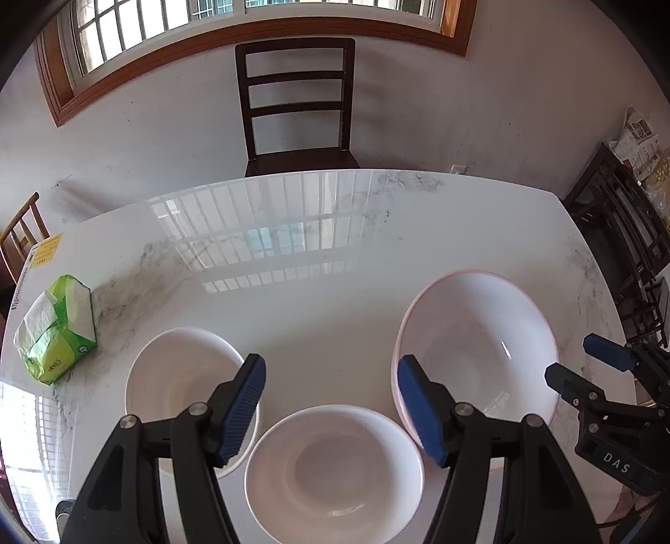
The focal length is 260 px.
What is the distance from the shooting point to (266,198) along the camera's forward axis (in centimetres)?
32.7

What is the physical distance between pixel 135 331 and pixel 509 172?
163.4 centimetres

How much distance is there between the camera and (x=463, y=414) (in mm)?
68

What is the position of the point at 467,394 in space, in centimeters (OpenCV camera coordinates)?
(13.3, 10.2, 20.8)

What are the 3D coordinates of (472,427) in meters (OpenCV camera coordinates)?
(0.043, 0.042, 0.061)

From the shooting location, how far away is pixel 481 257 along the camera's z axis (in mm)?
292

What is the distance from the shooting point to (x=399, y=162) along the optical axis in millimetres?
989

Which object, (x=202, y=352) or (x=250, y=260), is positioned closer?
(x=202, y=352)

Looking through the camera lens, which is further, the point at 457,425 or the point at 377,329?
the point at 377,329

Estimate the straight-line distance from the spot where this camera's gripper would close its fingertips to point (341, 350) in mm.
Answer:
104

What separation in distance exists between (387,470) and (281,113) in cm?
87.2

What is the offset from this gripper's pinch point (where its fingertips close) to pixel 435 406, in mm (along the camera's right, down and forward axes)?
(35, 4, -56)

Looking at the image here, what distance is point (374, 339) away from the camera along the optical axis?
238mm

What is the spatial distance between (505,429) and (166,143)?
1.076 meters

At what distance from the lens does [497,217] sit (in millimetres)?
334

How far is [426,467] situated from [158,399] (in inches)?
9.46

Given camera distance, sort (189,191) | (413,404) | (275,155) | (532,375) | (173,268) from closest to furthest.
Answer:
(413,404)
(532,375)
(173,268)
(189,191)
(275,155)

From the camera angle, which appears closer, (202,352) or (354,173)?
(202,352)

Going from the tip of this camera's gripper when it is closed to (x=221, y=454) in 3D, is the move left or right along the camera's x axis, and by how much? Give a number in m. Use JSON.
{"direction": "left", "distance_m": 0.031}

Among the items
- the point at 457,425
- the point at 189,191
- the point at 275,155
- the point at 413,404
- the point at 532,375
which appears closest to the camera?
the point at 457,425

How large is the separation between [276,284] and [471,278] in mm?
186

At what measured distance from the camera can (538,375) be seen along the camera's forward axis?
158 millimetres

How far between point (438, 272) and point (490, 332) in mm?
100

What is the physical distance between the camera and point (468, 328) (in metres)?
0.203

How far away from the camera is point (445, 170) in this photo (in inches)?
41.16

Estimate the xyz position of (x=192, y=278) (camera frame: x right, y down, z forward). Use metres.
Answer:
(-0.158, -0.013, 0.264)

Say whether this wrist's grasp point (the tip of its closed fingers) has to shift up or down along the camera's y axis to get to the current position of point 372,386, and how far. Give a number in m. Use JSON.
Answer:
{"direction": "down", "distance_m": 0.052}
